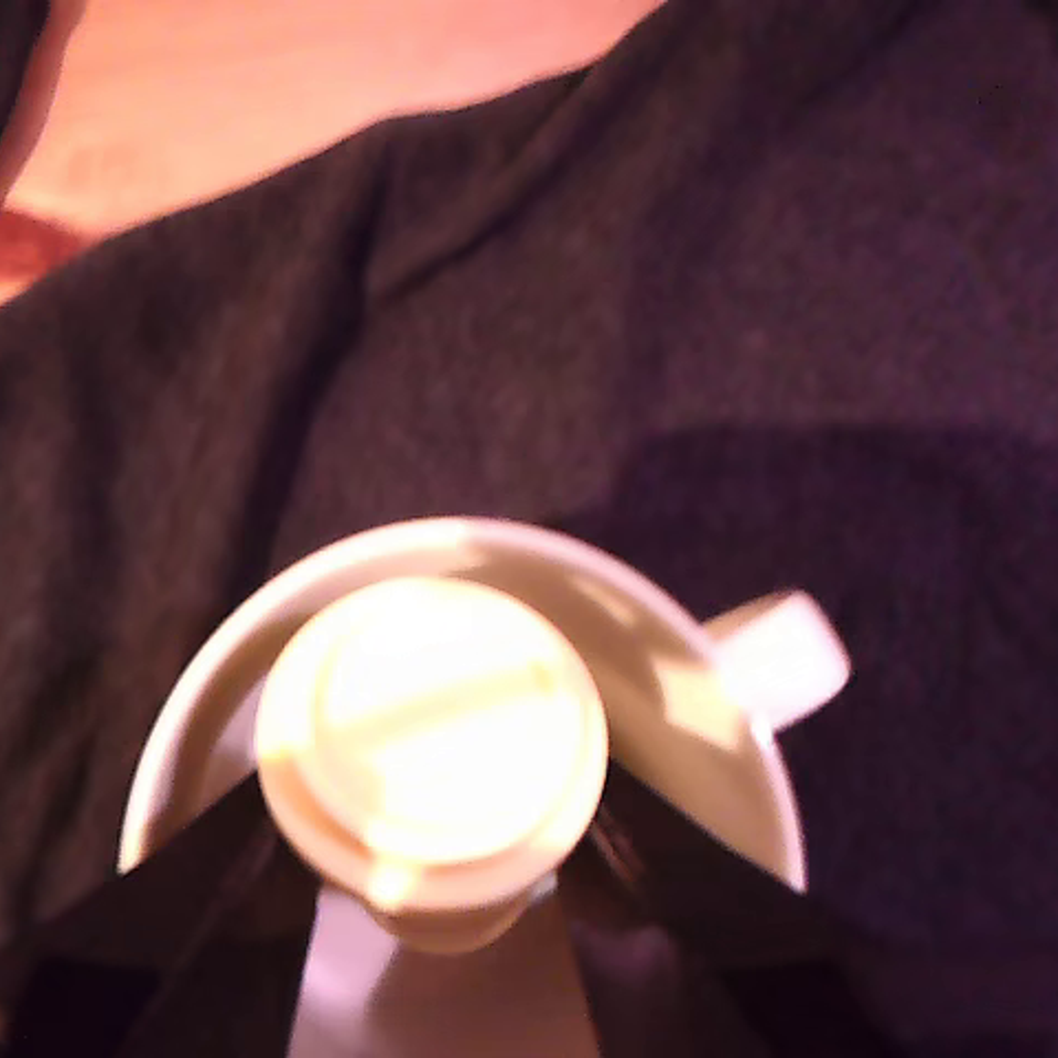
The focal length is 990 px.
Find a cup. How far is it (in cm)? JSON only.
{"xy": [184, 750], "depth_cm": 12.1}
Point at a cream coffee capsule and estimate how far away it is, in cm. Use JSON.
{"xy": [430, 728], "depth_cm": 9.5}
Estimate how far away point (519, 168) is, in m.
0.220
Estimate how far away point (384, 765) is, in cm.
9.4
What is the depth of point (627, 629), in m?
0.133
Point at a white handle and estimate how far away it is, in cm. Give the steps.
Position in the image: (783, 651)
Endpoints: (749, 603), (812, 712)
Span in the image = √((812 − 749)² + (712 − 603)²) = 126 px
True span ≈ 1.7 cm
Depth = focal length × true span / span in the image = 990 × 1.7 / 126 = 13.4 cm
